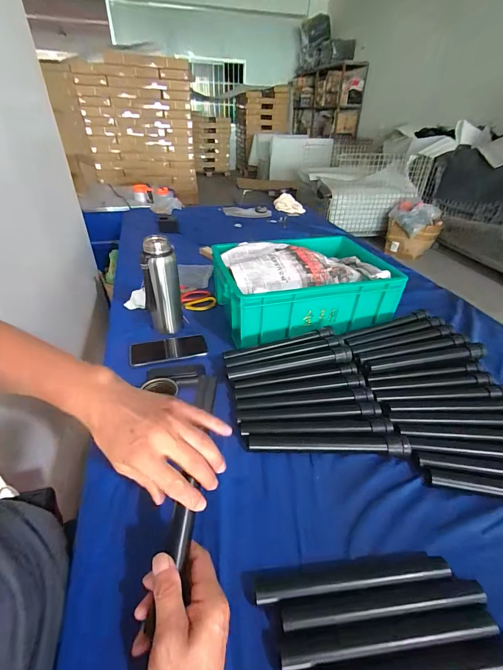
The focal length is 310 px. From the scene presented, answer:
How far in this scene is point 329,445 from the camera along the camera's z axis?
477 millimetres

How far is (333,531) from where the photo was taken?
0.39 meters

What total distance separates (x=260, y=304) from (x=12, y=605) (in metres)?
0.52

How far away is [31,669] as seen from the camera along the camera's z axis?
0.894 ft

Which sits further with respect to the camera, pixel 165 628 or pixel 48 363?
pixel 48 363

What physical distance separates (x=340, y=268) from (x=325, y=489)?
19.73 inches

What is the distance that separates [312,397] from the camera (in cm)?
55.4

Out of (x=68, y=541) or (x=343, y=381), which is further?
(x=343, y=381)

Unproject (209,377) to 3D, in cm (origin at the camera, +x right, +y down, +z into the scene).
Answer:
(-8.1, 8.3, 58.8)

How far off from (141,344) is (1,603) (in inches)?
18.45

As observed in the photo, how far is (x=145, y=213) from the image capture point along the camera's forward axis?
5.259 ft

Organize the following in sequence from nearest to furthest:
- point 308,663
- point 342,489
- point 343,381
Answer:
point 308,663 → point 342,489 → point 343,381

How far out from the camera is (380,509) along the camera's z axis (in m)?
0.41

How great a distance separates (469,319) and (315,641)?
30.59 inches

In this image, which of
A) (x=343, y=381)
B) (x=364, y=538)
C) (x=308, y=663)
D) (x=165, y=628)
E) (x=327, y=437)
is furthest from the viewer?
(x=343, y=381)

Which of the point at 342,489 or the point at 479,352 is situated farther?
the point at 479,352

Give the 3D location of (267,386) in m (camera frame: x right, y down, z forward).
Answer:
(0.031, 0.099, 0.579)

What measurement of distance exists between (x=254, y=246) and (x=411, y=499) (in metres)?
0.64

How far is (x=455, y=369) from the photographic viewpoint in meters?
0.61

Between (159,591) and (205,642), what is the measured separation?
0.06 metres

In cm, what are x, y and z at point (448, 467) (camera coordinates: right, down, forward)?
(29.0, 19.5, 44.8)

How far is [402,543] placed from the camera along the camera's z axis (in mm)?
381

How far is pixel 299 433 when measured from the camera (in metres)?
0.49
